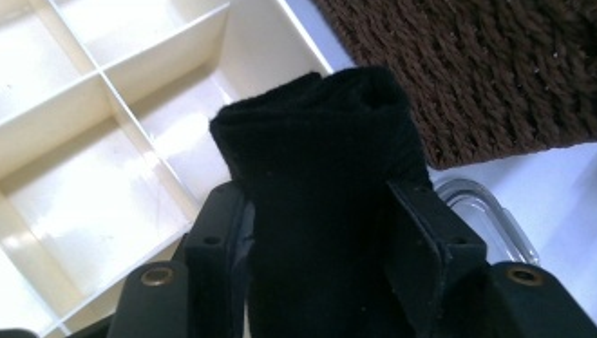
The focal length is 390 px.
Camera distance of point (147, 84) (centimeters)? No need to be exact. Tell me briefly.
Point (147, 84) is at a depth of 17 centimeters.
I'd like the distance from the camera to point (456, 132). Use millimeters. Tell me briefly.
The camera sees point (456, 132) at a depth of 203 millimeters.
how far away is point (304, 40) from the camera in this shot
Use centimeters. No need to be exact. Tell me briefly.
The depth of point (304, 40) is 14 centimeters.
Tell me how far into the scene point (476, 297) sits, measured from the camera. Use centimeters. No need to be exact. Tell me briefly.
The distance from the camera to point (476, 297) is 7 centimeters.
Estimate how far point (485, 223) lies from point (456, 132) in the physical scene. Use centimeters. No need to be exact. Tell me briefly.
As the crow flies, point (456, 132) to point (485, 223) is 7 centimeters.
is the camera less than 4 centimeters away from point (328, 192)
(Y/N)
N
